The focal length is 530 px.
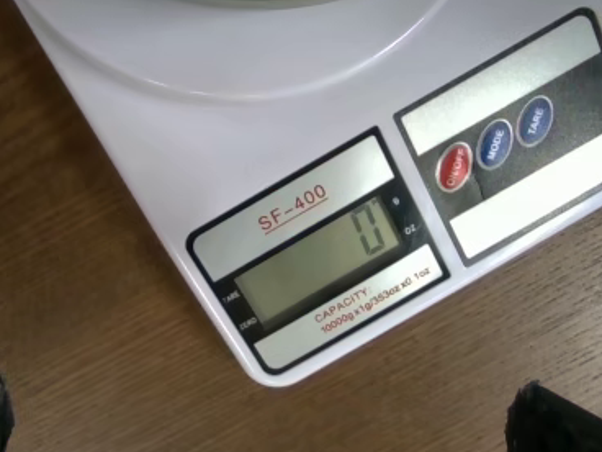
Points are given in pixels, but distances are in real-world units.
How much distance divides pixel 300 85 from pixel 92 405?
13.2cm

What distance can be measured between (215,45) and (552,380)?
6.69 inches

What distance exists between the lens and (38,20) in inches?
5.58

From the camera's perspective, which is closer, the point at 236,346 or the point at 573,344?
the point at 236,346

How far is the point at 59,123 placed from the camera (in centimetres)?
17.2

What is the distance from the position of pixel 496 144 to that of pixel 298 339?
8.8 centimetres

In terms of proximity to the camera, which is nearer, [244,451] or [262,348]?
[262,348]

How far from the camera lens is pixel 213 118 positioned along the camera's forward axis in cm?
15.4

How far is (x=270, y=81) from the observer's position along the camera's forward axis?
0.481ft

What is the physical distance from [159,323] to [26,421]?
0.060 meters

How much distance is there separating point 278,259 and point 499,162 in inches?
2.99

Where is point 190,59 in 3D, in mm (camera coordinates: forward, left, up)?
(141, 30, 45)

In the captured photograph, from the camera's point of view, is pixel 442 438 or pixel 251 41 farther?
pixel 442 438

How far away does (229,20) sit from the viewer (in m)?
0.139

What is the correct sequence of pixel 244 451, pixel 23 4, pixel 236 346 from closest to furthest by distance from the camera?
1. pixel 23 4
2. pixel 236 346
3. pixel 244 451

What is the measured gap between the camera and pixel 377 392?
19.7 centimetres

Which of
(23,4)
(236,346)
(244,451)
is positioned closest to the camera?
(23,4)

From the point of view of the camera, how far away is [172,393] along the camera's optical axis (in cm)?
18.8

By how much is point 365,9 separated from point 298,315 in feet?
0.306

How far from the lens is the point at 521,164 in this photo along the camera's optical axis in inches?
6.79

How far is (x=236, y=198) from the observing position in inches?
6.26

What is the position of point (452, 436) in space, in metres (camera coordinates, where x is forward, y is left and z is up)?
(0.202, -0.056, -0.079)

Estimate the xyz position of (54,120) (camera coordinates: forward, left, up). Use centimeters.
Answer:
(17.2, 8.2, 3.5)
